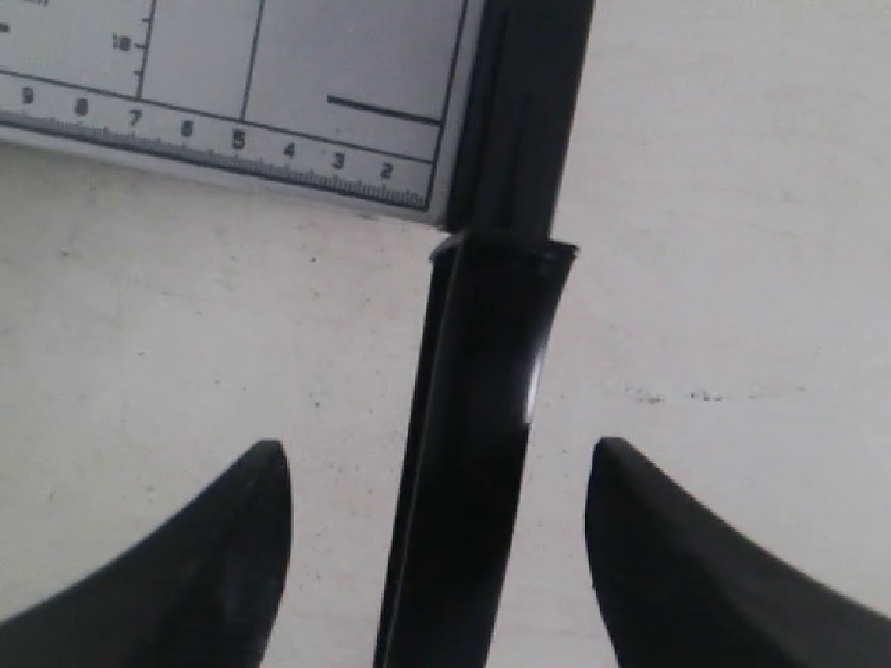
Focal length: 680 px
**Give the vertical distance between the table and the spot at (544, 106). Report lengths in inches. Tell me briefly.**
Its height is 2.9 inches.

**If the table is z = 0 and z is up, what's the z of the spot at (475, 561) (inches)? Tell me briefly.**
It's 3.4 inches up.

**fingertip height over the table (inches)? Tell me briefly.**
The tips are 2.6 inches up.

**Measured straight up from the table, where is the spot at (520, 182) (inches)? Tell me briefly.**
It's 2.9 inches up.

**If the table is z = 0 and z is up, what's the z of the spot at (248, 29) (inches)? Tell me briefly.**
It's 1.5 inches up.

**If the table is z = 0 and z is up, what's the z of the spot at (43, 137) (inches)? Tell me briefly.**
It's 1.4 inches up.

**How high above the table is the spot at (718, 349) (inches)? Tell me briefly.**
It's 0.0 inches up.

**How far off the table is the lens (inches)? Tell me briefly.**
The camera is at 7.2 inches.

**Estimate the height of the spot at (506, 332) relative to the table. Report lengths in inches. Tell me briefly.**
It's 3.4 inches up.

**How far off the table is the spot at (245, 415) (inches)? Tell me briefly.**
It's 0.0 inches up.

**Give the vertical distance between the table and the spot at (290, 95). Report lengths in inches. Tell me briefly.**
Its height is 1.5 inches.

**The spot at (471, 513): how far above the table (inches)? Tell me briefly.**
Its height is 3.4 inches.

